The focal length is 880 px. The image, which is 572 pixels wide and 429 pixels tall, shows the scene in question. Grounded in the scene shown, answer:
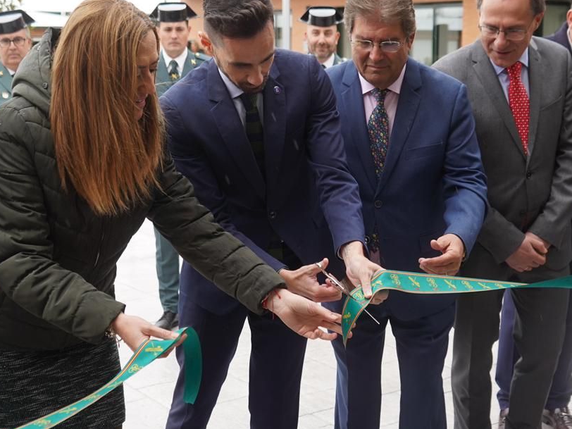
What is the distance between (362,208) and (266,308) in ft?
2.34

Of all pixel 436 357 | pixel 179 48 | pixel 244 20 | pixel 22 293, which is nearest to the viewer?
pixel 22 293

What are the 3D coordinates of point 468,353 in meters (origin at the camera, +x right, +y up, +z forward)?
(0.79, -0.60, 3.76)

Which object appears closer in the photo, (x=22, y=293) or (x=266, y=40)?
(x=22, y=293)

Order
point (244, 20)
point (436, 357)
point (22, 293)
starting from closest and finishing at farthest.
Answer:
point (22, 293)
point (244, 20)
point (436, 357)

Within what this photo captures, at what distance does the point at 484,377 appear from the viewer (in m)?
3.76

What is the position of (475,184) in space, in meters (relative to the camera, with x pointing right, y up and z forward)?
(0.71, 0.11, 3.27)

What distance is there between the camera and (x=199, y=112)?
304 cm

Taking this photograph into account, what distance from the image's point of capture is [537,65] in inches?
144

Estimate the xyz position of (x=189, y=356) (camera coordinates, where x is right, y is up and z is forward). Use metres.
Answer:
(-0.30, -0.44, 2.73)

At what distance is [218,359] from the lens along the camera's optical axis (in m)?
3.28

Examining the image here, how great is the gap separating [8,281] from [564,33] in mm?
3193

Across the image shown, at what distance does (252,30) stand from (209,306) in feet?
3.28

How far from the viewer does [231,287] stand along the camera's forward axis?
2782 millimetres

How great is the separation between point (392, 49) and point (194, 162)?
81 centimetres

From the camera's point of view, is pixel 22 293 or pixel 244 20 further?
pixel 244 20

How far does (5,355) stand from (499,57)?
2.24 metres

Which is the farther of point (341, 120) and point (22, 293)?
point (341, 120)

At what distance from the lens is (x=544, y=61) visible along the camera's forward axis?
145 inches

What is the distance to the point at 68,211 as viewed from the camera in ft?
8.06

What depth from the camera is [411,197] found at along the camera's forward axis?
3.28 metres

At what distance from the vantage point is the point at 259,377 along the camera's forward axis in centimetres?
329

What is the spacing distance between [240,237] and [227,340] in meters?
0.44
